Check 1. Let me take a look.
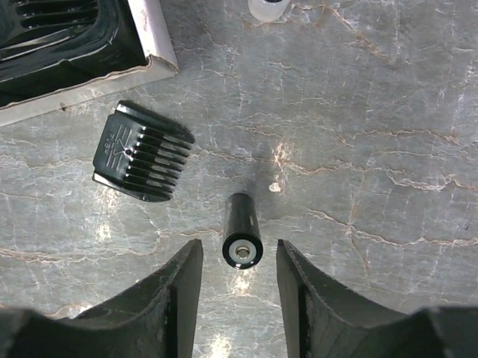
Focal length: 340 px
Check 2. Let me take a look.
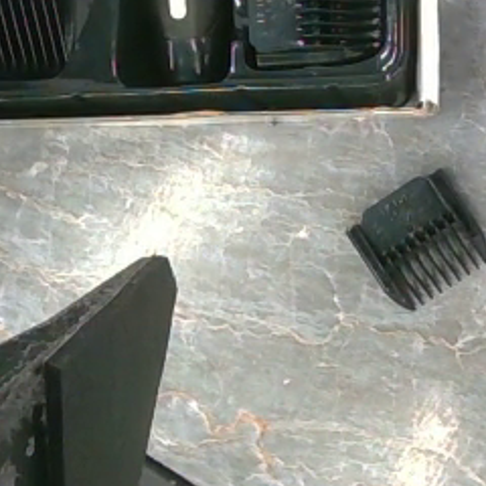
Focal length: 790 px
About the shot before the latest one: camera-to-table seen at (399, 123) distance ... 200 mm
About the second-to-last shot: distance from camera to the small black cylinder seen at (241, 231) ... 148 mm
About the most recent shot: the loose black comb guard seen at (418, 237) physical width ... 50 mm
